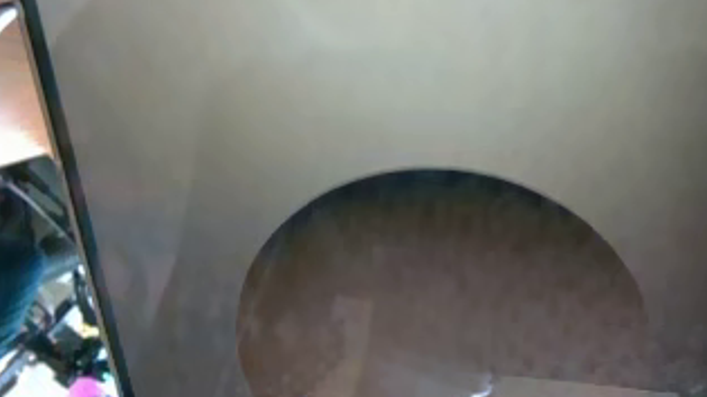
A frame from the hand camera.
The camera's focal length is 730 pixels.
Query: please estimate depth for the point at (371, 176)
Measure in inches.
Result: 2.9 in
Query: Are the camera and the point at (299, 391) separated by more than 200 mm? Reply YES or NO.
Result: NO
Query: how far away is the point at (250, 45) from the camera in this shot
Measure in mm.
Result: 71 mm
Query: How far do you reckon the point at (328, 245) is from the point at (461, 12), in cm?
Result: 2.8 cm
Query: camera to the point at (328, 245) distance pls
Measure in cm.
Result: 7.9 cm
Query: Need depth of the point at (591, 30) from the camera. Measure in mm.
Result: 64 mm
